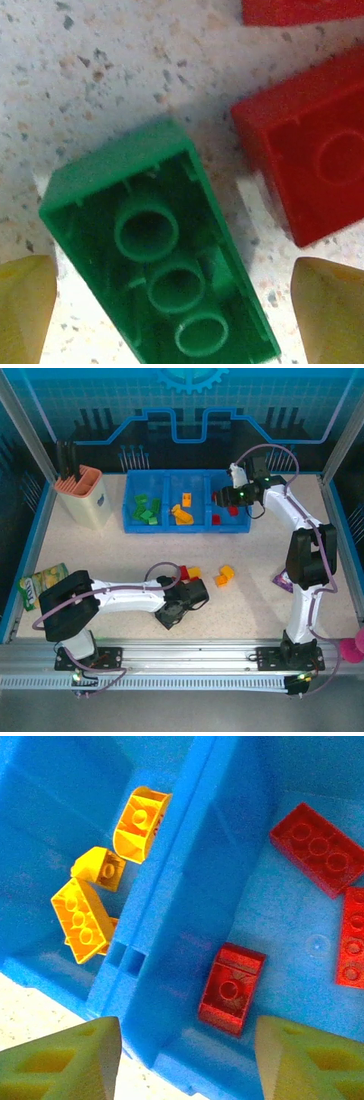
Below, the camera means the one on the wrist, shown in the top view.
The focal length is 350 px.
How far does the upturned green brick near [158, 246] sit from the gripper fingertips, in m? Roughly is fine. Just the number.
0.02
